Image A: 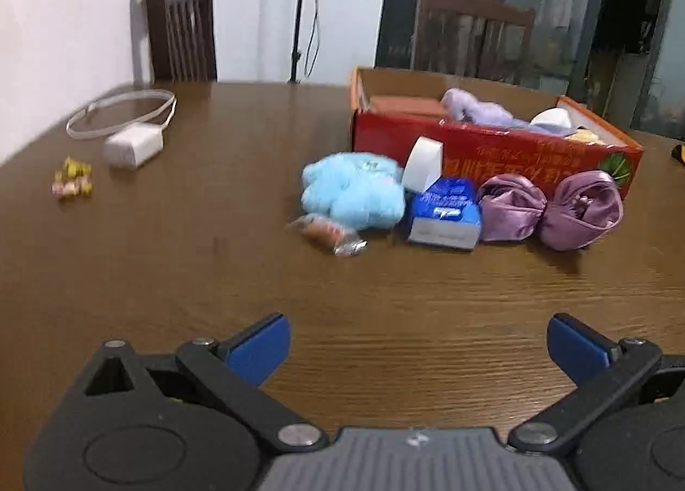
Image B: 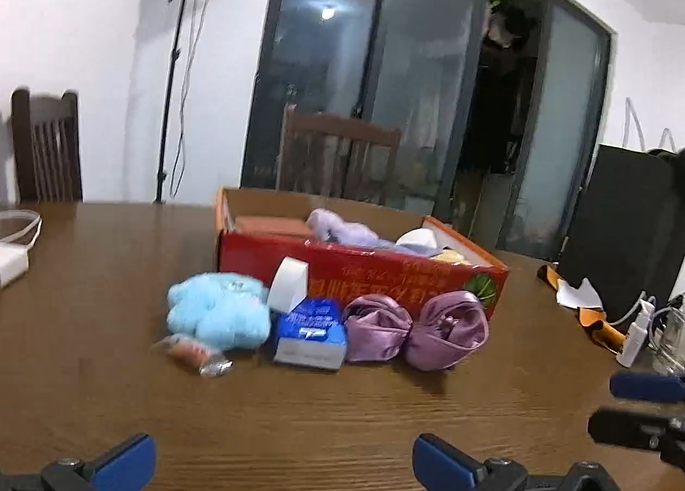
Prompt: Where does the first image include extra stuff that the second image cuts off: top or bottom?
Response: bottom

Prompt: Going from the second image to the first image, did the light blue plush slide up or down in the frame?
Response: up

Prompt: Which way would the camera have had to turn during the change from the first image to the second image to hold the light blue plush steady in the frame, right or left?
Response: left

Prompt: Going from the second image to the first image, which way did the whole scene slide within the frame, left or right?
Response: right

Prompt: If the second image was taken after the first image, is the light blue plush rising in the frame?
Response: no

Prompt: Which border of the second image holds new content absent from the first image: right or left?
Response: right

